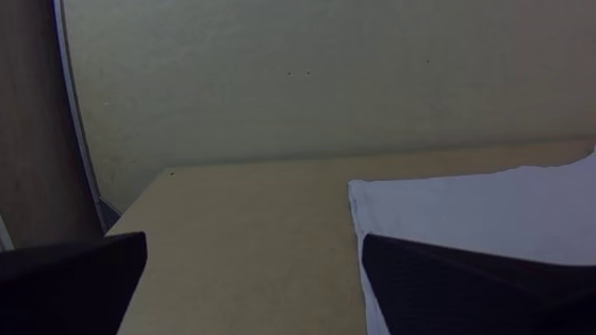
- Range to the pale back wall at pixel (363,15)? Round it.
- approximately 0.51 m
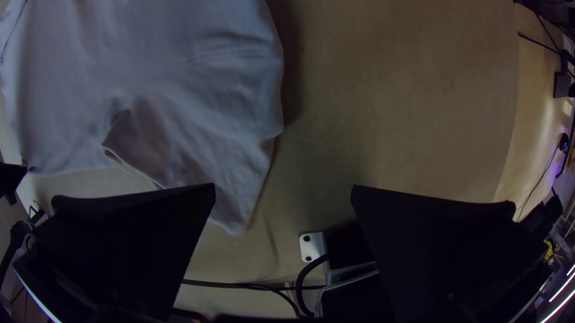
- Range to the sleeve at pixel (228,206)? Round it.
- approximately 0.21 m
